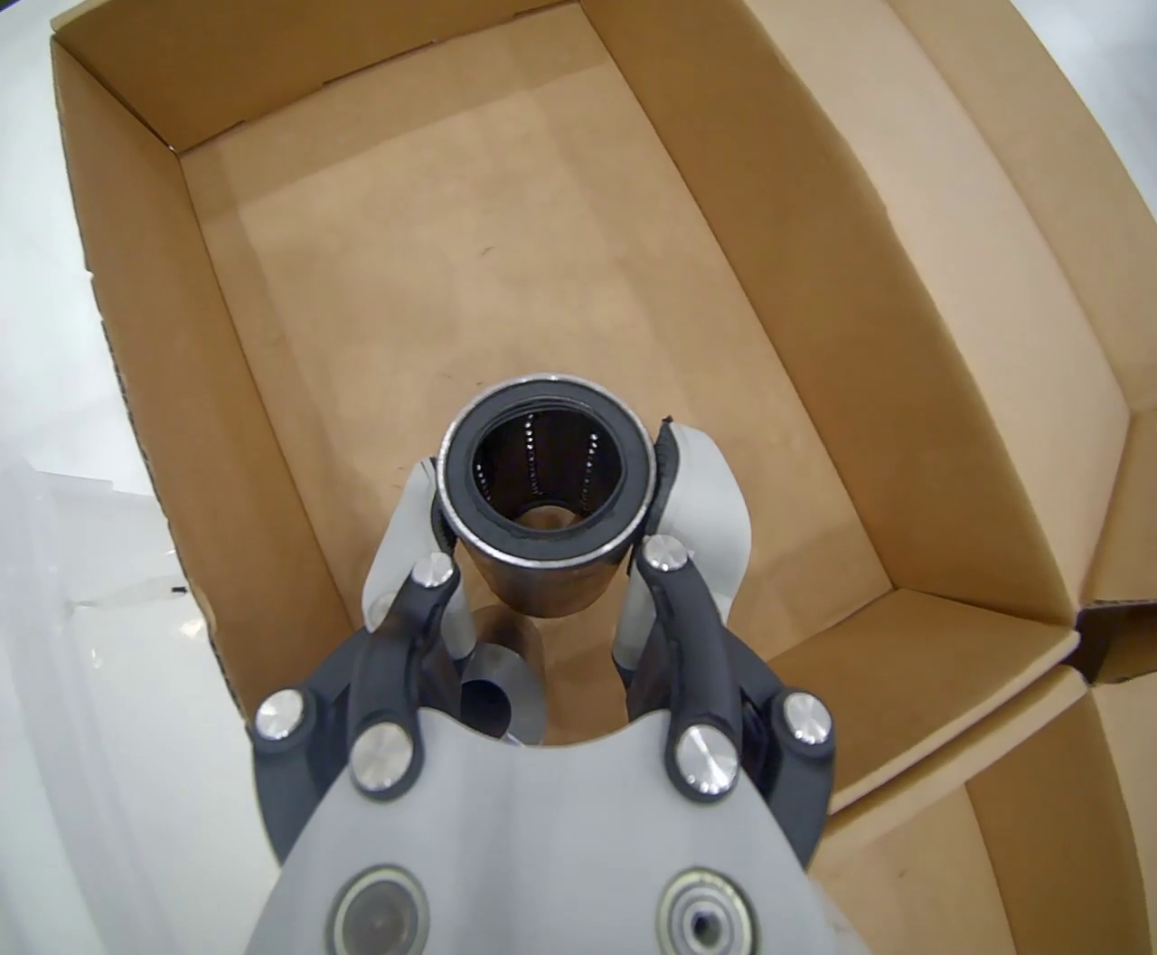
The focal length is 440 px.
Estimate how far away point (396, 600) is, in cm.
8.4
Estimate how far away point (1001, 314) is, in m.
0.128
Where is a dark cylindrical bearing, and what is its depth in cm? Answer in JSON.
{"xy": [542, 580], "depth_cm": 10.2}
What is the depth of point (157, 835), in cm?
15.6
